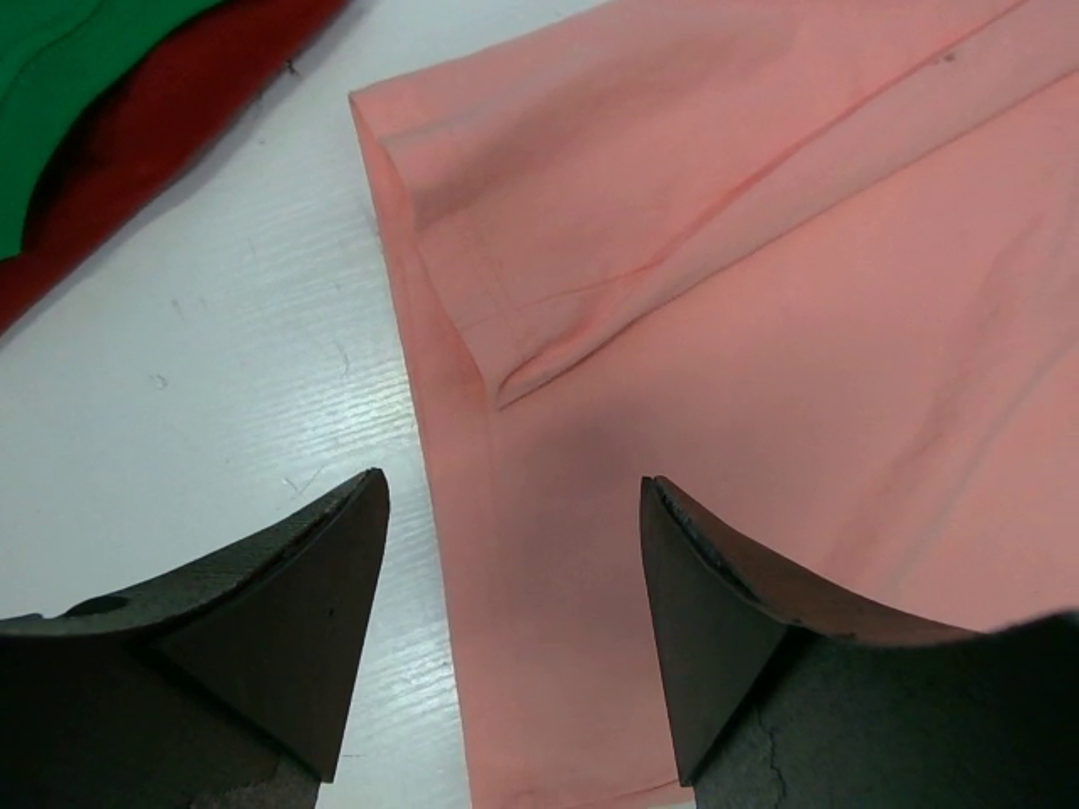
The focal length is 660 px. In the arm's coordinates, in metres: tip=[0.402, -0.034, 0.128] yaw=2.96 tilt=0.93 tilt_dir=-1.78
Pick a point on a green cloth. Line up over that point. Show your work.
Green cloth: pixel (64, 49)
Spot straight below the gripper: (515, 468)
Error right in the image ~ -0.148 m
Error up in the image ~ 0.137 m
Image right, in the arm's axes = (cos(yaw), sin(yaw)) = (cos(2.96), sin(2.96)) = (-0.984, 0.181)
Image up, in the arm's axes = (-sin(yaw), cos(yaw)) = (-0.181, -0.984)
Move = error right * image right + error up * image up = -0.148 * (-0.984, 0.181) + 0.137 * (-0.181, -0.984) = (0.121, -0.162) m
Goal = tip + move = (0.402, -0.034) + (0.121, -0.162) = (0.523, -0.196) m
Distance to move = sqrt(0.121**2 + (-0.162)**2) = 0.202 m
Lined up before moving (within 0.02 m)? 0.202 >= 0.02, so no
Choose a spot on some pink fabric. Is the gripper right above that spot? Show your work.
Pink fabric: pixel (848, 176)
Spot straight below the gripper: (515, 468)
Error right in the image ~ 0.135 m
Error up in the image ~ 0.119 m
Image right, in the arm's axes = (cos(yaw), sin(yaw)) = (cos(2.96), sin(2.96)) = (-0.984, 0.181)
Image up, in the arm's axes = (-sin(yaw), cos(yaw)) = (-0.181, -0.984)
Move = error right * image right + error up * image up = 0.135 * (-0.984, 0.181) + 0.119 * (-0.181, -0.984) = (-0.154, -0.093) m
Goal = tip + move = (0.402, -0.034) + (-0.154, -0.093) = (0.248, -0.127) m
Distance to move = sqrt((-0.154)**2 + (-0.093)**2) = 0.180 m
Lined up (within 0.02 m)? 0.180 >= 0.02, so no
